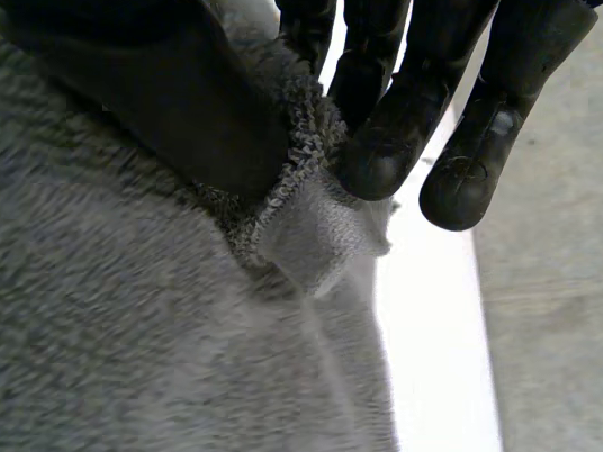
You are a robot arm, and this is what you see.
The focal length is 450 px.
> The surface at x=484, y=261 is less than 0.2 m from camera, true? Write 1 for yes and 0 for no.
0
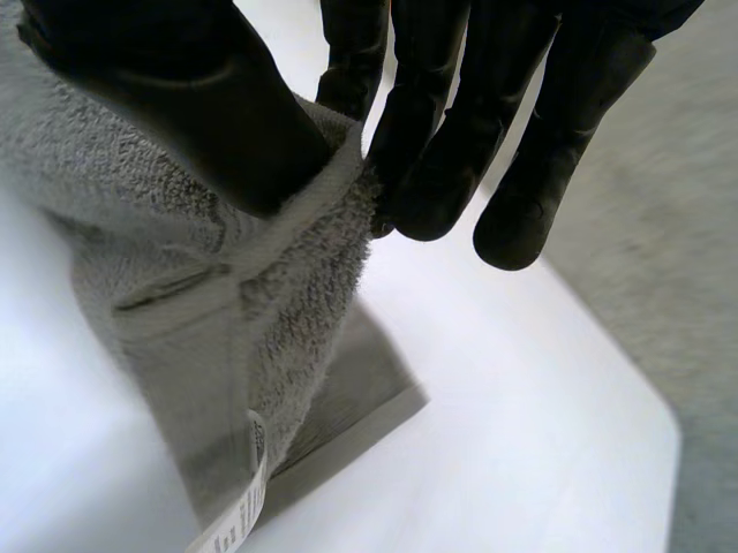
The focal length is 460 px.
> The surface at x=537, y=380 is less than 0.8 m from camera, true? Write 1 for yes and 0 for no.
1
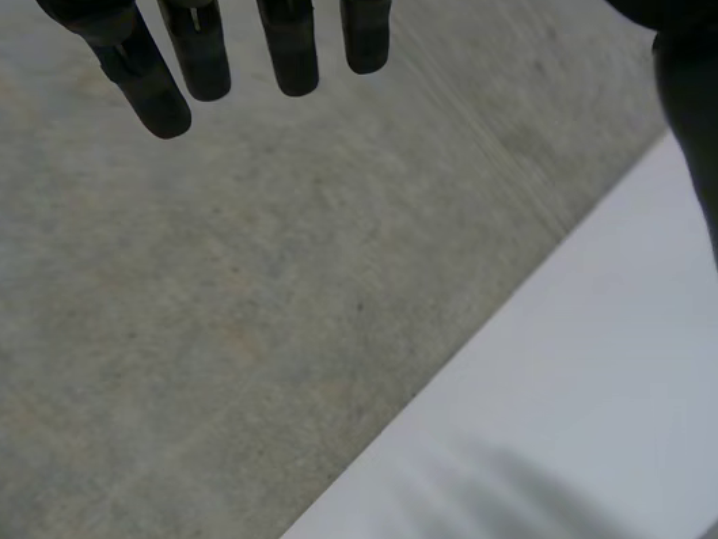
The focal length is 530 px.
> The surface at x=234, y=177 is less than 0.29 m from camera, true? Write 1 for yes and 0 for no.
0
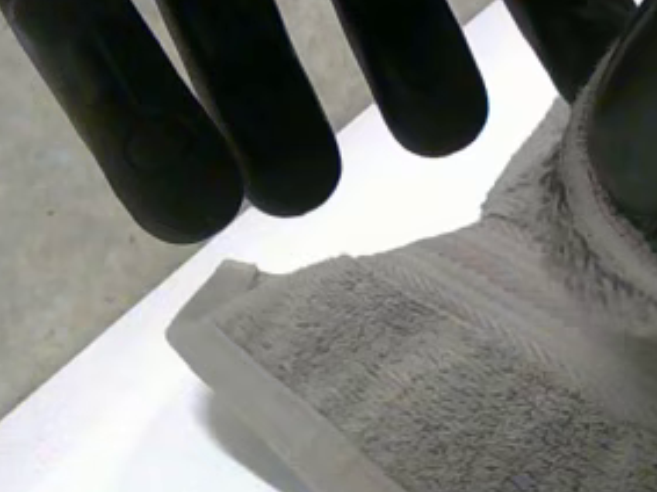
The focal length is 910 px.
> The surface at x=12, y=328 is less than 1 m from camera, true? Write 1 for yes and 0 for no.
1
